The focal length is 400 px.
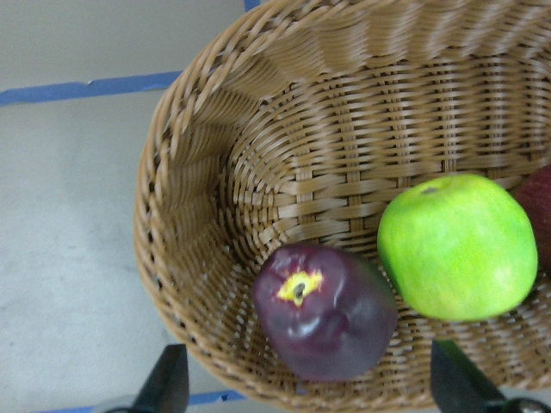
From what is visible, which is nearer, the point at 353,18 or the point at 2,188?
the point at 353,18

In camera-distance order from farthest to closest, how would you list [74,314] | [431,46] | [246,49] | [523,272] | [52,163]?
1. [74,314]
2. [52,163]
3. [431,46]
4. [523,272]
5. [246,49]

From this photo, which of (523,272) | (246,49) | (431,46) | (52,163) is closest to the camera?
(246,49)

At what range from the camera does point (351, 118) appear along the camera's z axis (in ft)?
0.838

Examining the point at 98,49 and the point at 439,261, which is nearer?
the point at 439,261

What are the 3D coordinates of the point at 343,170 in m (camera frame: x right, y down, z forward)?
(0.043, -0.023, 0.261)

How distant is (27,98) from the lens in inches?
9.80

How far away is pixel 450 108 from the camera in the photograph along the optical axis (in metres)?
0.258

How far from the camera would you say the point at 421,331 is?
274 millimetres

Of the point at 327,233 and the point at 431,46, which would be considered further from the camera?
the point at 327,233

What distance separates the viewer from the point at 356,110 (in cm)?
25.5

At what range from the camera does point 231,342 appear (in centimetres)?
23.8

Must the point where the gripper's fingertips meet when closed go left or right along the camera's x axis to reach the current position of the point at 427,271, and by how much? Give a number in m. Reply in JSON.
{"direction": "right", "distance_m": 0.069}

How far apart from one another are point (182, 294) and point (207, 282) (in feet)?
0.086

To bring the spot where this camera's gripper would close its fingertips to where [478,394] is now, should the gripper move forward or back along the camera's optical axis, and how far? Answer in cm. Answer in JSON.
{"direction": "back", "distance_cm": 5.0}

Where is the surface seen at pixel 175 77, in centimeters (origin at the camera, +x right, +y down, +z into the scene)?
(-6.4, -8.1, 25.1)

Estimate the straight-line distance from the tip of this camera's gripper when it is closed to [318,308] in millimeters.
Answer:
43

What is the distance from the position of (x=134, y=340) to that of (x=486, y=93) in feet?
0.972

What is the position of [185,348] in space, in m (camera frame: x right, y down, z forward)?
(-0.033, 0.051, 0.144)

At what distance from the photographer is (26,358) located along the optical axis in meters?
0.292

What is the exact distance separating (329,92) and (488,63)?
10.4cm

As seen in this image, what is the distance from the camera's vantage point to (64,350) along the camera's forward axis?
11.50 inches

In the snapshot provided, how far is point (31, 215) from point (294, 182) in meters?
0.177

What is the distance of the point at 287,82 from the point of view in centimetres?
24.0

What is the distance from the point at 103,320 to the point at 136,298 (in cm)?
3.0

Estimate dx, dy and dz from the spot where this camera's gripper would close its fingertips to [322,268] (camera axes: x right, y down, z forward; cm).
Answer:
(1.2, -2.5, 4.8)

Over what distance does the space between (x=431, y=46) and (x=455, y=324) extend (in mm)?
184
